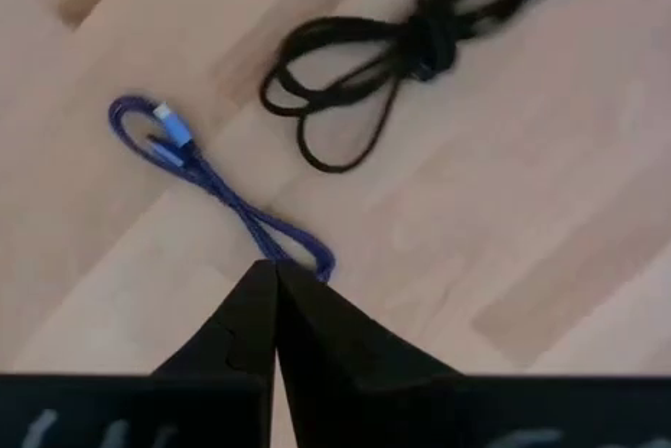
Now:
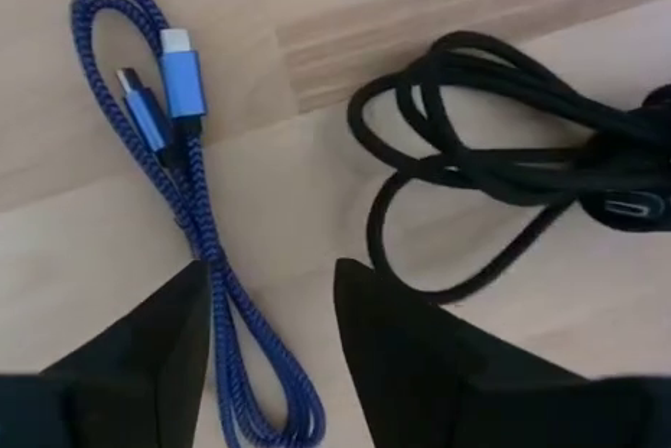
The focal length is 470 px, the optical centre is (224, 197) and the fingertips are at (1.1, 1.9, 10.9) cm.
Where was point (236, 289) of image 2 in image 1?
[252, 211]
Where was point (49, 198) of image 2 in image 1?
[145, 213]
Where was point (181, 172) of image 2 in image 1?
[196, 169]
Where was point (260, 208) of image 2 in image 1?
[246, 165]
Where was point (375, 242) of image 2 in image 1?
[308, 155]
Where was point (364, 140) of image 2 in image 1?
[274, 111]
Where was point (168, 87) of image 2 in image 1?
[170, 134]
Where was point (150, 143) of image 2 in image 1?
[176, 164]
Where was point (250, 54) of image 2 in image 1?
[200, 97]
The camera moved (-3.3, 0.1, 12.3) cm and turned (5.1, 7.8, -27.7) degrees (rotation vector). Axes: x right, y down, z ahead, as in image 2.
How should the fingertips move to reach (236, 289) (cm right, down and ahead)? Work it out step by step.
In image 1: (252, 211)
Lens distortion: small
Corrected for the turn = (252, 211) rotated by (-5.1, -7.8, 27.7) degrees = (170, 248)
Disparity in x = 170 − 236 = -66 px
Pixels from centre = 170 − 224 = -54 px
Depth = (focal length × move right − pixels from centre × move ahead) ÷ disparity = (470 × (-3.3) − (-54) × 12.3) ÷ (-66) = (-1551 − (-664.2)) ÷ (-66) = -886.8 ÷ (-66) = 13.4 cm
Right of the camera = (x − centre x) × depth ÷ focal length = (236 − 224) × 13.4 ÷ 470 = 0.3 cm
Down from the camera = (y − centre y) × depth ÷ focal length = (289 − 197) × 13.4 ÷ 470 = 2.6 cm
Offset = (right, down, depth) − fingertips = (0.3, 2.6, 13.4) − (1.1, 1.9, 10.9) = (-0.8, 0.7, 2.5) cm
Would closing now pinch that exact spot? no
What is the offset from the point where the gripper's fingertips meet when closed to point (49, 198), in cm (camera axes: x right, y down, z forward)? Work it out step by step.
In image 1: (145, 213)
Lens distortion: small
Corrected for the turn = (145, 213) rotated by (-5.1, -7.8, 27.7) degrees = (71, 199)
Disparity in x = 71 − 49 = 22 px
Pixels from centre = 71 − 224 = -153 px
Depth = (focal length × move right − pixels from centre × move ahead) ÷ disparity = (470 × (-3.3) − (-153) × 12.3) ÷ 22 = (-1551 − (-1881.9)) ÷ 22 = 330.9 ÷ 22 = 15.0 cm
Right of the camera = (x − centre x) × depth ÷ focal length = (49 − 224) × 15.0 ÷ 470 = -5.6 cm
Down from the camera = (y − centre y) × depth ÷ focal length = (198 − 197) × 15.0 ÷ 470 = 0.0 cm
Offset = (right, down, depth) − fingertips = (-5.6, 0.0, 15.0) − (1.1, 1.9, 10.9) = (-6.7, -1.9, 4.1) cm
Would closing now pinch that exact spot? no
